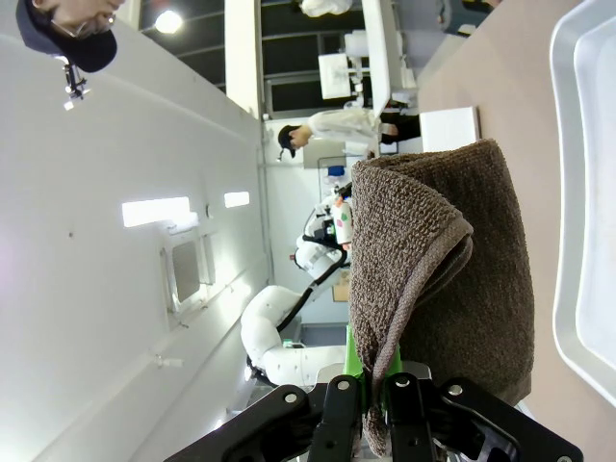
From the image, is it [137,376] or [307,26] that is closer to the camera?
[137,376]

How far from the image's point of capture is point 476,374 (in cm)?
13.4

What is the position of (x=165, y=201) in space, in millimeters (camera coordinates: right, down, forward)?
(-1185, -346, 2854)

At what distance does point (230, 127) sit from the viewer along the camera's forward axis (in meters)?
4.675

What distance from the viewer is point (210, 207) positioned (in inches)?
150.76

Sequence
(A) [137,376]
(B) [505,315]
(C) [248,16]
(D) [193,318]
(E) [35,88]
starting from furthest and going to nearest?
1. (C) [248,16]
2. (D) [193,318]
3. (A) [137,376]
4. (E) [35,88]
5. (B) [505,315]

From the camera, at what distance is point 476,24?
5.244ft

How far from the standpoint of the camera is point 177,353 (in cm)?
284.0

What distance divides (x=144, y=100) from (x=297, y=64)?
440.6cm

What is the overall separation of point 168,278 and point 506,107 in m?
2.797

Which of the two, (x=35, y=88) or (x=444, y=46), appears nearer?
(x=35, y=88)

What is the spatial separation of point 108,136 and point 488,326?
2504mm

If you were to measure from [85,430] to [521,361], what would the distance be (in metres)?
2.257

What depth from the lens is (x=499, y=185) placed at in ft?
0.440

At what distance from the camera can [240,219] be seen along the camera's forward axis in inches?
189.62

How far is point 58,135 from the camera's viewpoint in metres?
1.581

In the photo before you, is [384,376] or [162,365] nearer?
[384,376]

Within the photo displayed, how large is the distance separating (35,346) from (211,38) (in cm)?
629.8

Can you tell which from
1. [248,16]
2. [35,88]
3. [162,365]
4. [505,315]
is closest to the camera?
[505,315]

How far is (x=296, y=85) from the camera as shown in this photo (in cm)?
617.2

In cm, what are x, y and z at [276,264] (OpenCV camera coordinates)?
(-46.0, 39.2, 614.1)

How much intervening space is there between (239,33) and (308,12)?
1827mm

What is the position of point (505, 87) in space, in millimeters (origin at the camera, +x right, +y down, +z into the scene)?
(299, -228, 423)
